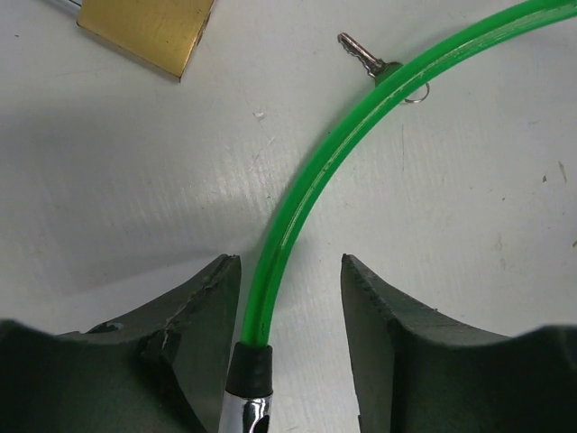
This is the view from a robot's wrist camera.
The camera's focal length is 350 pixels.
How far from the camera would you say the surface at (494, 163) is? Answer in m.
The depth is 0.206 metres.
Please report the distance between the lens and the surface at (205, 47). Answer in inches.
Roughly 5.9 inches from the viewpoint.
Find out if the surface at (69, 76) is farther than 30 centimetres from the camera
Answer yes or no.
No
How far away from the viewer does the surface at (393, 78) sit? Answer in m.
Close to 0.168 metres.
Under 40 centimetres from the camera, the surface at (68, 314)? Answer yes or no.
Yes
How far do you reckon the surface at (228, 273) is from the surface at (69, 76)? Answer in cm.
Somewhere around 10.0 centimetres.
